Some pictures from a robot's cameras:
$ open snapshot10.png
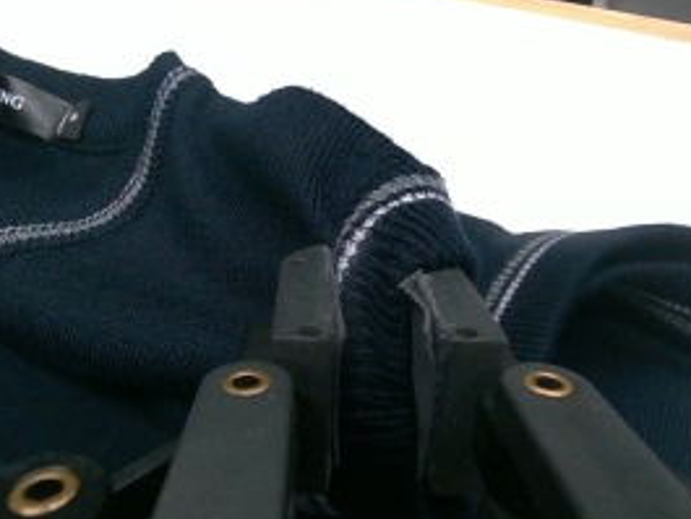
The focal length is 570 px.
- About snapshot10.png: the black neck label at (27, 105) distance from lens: 0.201 meters
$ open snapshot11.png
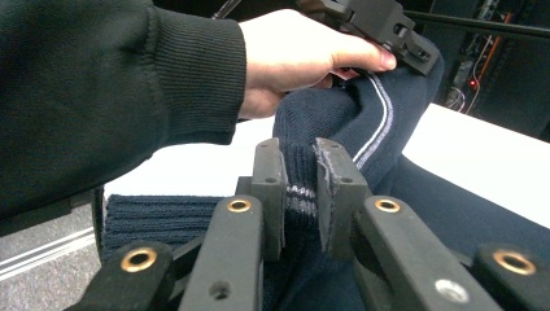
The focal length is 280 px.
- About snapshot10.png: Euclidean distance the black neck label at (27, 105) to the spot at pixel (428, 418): 0.190 meters
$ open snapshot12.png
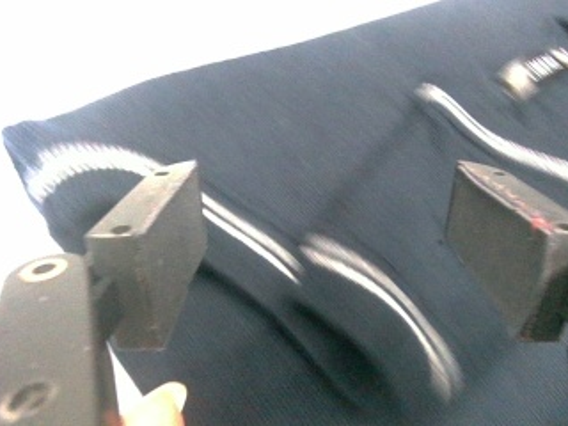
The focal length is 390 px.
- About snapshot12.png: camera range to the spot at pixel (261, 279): 0.171 meters
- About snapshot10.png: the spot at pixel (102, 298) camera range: 0.147 meters
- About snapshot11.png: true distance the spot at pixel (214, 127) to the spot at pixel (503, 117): 1.889 meters
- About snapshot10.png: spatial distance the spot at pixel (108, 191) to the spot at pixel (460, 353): 0.141 meters
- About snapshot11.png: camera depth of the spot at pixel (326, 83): 0.240 meters
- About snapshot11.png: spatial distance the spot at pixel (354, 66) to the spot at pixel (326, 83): 0.028 meters
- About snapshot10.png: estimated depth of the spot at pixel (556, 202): 0.240 meters
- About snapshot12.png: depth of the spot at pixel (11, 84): 0.200 meters
